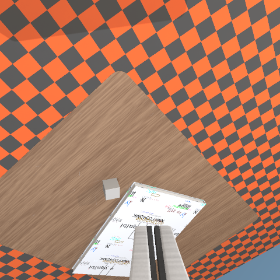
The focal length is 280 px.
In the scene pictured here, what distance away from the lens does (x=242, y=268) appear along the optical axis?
2.799ft

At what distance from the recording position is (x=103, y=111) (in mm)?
328

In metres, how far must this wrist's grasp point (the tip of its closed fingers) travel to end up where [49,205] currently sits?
0.295

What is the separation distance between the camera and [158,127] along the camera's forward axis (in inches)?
14.42

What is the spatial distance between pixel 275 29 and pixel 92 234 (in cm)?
38.2

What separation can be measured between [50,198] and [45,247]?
10.8cm

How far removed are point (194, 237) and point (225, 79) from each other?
32.7cm

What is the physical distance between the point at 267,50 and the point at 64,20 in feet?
0.790

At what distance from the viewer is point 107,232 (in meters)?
0.446

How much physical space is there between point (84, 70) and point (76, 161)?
0.401 ft

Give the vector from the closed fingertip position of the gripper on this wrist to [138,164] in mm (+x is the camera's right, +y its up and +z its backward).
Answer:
(-8, 5, -266)

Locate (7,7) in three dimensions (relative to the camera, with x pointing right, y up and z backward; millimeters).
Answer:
(-114, 115, -239)

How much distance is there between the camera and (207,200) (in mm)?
492

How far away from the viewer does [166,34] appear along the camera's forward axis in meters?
0.297

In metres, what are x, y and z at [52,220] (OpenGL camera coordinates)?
(-0.127, -0.118, -0.407)

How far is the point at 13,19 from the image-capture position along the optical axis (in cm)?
24.6

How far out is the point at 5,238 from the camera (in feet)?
1.310

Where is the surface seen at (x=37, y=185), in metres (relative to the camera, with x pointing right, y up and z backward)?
(-0.133, -0.059, -0.361)

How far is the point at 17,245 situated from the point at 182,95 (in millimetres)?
324

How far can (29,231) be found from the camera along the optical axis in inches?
15.97
